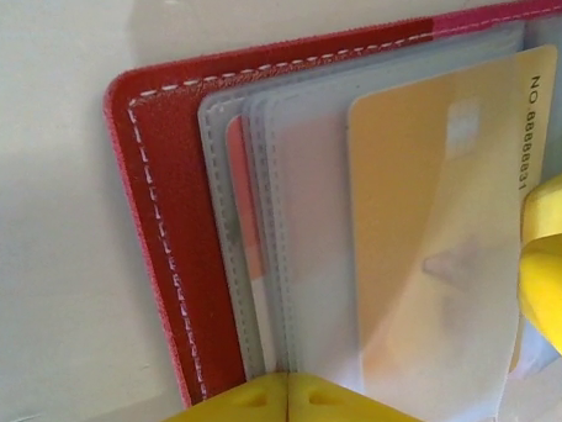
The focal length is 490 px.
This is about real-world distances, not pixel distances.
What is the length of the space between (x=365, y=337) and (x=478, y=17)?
0.222ft

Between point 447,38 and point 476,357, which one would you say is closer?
point 447,38

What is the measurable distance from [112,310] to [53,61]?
39 mm

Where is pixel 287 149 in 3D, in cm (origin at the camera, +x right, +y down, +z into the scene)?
(0.1, -1.0, 7.7)

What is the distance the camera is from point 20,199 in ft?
0.220

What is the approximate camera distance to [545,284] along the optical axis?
0.268 ft

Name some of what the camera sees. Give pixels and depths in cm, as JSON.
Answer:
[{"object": "yellow-orange credit card", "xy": [440, 220], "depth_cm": 10.1}]

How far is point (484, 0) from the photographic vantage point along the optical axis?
0.313 ft

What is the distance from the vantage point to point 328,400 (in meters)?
0.080

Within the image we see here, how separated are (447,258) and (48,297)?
0.079m

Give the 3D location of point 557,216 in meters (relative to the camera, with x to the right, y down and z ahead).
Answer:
(0.061, 0.001, 0.107)

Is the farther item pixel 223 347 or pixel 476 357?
pixel 476 357

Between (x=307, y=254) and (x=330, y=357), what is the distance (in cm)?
2.6

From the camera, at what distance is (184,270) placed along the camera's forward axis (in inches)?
3.12

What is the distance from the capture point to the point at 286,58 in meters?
0.078

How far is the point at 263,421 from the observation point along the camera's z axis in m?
0.072

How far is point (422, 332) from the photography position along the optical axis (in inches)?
4.36
